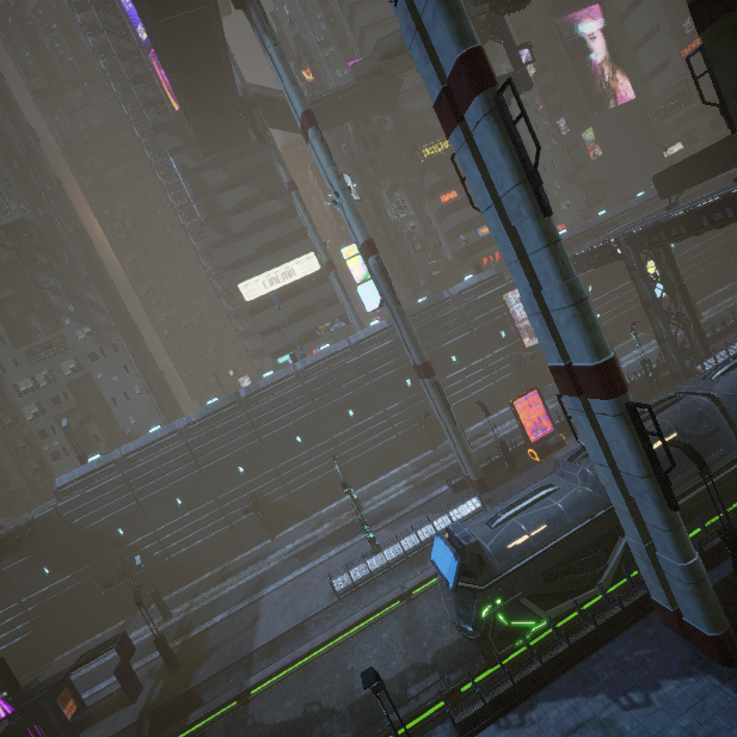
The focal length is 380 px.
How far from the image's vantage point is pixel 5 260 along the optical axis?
44.9m

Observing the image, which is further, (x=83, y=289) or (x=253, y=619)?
(x=83, y=289)

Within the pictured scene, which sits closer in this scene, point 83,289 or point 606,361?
point 606,361

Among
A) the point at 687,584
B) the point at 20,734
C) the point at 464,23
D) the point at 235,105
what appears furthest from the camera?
the point at 235,105

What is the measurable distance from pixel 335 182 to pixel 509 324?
24912 mm

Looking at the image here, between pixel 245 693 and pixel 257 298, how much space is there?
37.8 m

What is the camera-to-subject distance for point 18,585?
109 feet

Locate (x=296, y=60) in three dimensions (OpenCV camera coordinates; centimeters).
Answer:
(-988, -4243, 5227)

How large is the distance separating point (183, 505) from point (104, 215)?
61.1 metres

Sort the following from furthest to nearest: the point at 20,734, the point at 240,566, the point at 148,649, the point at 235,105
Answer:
the point at 235,105, the point at 240,566, the point at 148,649, the point at 20,734

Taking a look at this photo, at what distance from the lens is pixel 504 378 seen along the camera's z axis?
40.9 metres

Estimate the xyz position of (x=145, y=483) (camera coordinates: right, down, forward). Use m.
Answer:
(-20.30, 10.43, 34.63)

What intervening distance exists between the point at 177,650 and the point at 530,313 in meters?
30.9

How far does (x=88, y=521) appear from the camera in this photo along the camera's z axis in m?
33.8

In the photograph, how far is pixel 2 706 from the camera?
21.9 m

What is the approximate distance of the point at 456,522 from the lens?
54.5 feet

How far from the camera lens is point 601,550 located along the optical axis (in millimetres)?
15505

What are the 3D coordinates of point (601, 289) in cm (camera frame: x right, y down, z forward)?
(2619, -885, 4315)

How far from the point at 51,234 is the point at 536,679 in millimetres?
60779

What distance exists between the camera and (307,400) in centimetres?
3720

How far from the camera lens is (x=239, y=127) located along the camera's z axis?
43.6 metres

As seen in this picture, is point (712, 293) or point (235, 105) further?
point (712, 293)

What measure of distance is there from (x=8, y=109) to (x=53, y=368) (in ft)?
117
